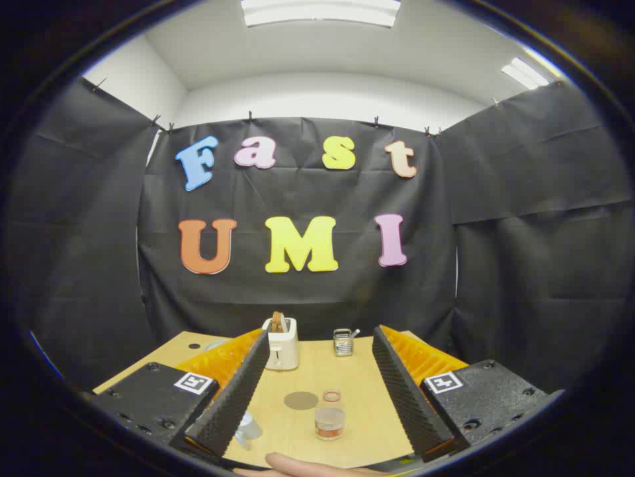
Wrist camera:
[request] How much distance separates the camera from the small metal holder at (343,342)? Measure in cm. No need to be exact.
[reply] about 73 cm
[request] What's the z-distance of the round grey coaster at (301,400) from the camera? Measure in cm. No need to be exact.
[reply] about 44 cm
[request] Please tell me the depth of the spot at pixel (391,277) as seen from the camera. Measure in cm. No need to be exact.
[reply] about 102 cm
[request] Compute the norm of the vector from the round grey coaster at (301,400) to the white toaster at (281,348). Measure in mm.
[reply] about 211 mm
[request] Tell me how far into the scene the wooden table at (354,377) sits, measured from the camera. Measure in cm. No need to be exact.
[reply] about 55 cm
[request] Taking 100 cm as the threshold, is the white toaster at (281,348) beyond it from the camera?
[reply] nope
